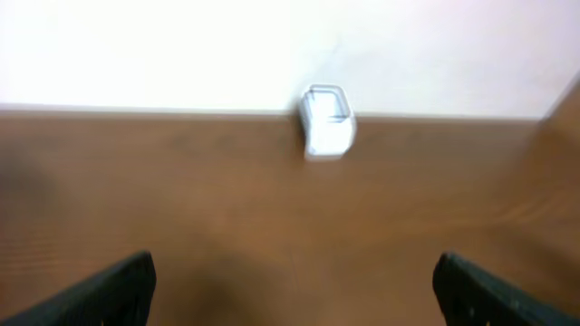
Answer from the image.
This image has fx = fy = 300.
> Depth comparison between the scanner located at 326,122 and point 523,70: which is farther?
point 523,70
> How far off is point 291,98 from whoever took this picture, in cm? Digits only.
65.1
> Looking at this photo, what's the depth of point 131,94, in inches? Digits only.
22.2
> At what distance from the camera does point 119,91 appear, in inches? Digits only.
21.8
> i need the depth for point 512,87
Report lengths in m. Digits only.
0.785
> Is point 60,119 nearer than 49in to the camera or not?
Yes.
